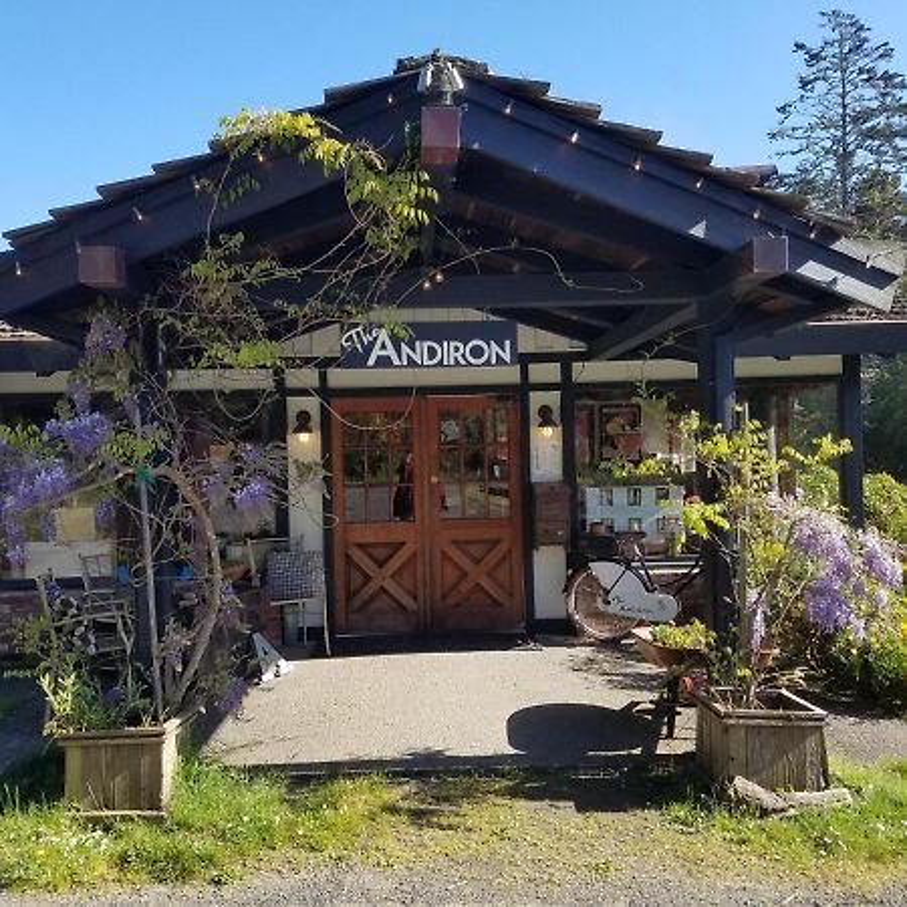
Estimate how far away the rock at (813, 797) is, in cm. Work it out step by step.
Opposite edges: (785, 800), (851, 795)
Actual size ≈ 31.8 cm
Apparent size = sqrt((851 - 785)^2 + (800 - 795)^2) = 66 px
Focal length ≈ 940 px
Depth = focal length * actual size / apparent size = 940 * 31.8 / 66 = 452.9 cm
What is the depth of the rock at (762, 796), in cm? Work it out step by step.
Opposite edges: (728, 787), (787, 811)
Actual size ≈ 29.9 cm
Apparent size = sqrt((787 - 728)^2 + (811 - 787)^2) = 64 px
Depth = focal length * actual size / apparent size = 940 * 29.9 / 64 = 439.2 cm
